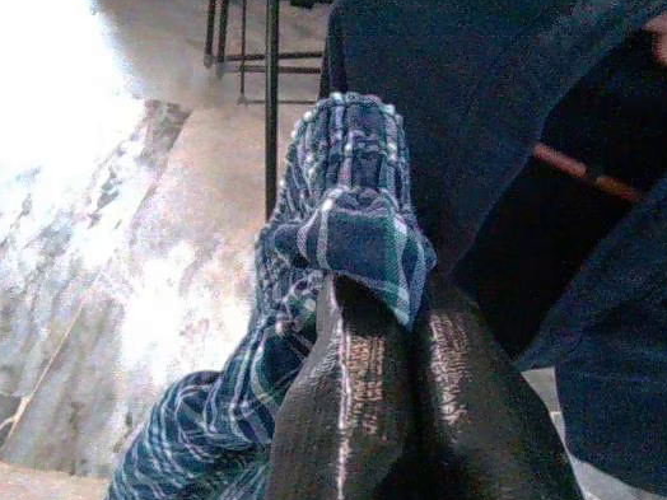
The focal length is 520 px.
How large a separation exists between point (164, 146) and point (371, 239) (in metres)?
1.122

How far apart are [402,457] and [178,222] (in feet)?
3.231

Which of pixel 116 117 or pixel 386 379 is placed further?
pixel 116 117

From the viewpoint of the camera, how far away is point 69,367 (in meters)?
0.785

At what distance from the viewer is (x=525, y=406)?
0.060 meters

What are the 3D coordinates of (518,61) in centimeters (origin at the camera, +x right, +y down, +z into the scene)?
(7.5, -7.6, 20.5)

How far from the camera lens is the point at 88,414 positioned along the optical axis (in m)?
0.748

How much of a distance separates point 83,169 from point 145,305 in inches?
13.77

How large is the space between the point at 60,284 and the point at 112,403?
0.777ft

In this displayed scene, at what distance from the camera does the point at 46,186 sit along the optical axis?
0.994 metres

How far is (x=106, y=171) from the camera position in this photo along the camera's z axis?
1042mm

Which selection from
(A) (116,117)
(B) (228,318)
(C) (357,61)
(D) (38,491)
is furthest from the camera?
(A) (116,117)

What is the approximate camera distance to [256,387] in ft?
0.341

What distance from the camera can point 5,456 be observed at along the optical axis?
70.2cm

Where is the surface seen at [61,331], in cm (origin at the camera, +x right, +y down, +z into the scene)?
(-42.0, 12.7, 81.8)

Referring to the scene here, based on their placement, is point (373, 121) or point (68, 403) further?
point (68, 403)

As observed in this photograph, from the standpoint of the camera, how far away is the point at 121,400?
76.5 centimetres

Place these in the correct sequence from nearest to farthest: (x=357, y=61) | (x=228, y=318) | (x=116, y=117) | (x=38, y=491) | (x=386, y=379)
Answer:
(x=386, y=379)
(x=357, y=61)
(x=38, y=491)
(x=228, y=318)
(x=116, y=117)

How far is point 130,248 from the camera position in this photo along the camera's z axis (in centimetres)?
93.4

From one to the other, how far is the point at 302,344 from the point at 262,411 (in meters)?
0.016

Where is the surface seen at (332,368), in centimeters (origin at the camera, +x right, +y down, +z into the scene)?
(0.0, 1.4, 6.2)

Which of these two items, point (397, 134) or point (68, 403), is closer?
point (397, 134)

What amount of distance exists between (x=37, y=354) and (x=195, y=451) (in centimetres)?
78.6
